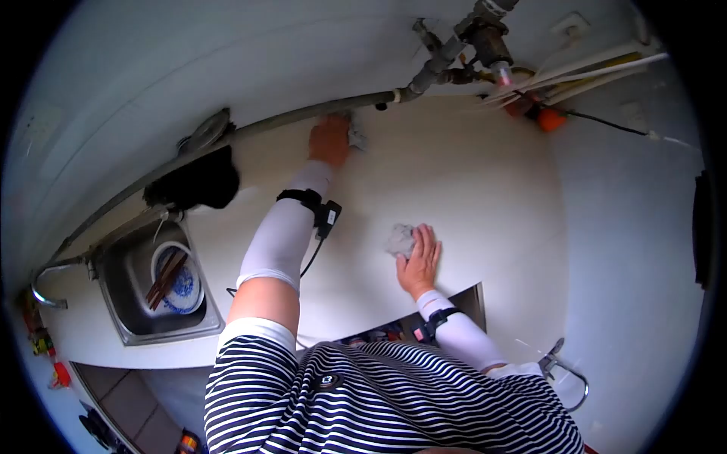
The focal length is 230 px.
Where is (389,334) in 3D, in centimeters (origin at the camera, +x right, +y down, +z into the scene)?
(11.0, 35.0, 71.5)

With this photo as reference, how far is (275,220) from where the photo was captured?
12.80 inches

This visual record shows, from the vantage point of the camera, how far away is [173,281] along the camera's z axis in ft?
1.90

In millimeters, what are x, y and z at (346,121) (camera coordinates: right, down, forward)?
(-21, -234, 469)

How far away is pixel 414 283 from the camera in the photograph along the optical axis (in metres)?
0.51

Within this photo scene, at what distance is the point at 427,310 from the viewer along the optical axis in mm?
458

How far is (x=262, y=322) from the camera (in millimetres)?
215

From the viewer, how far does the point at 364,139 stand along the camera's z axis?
500mm

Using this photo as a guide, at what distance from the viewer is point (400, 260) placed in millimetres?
524

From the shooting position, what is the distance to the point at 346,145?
0.47 metres

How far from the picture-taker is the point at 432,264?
0.53 metres
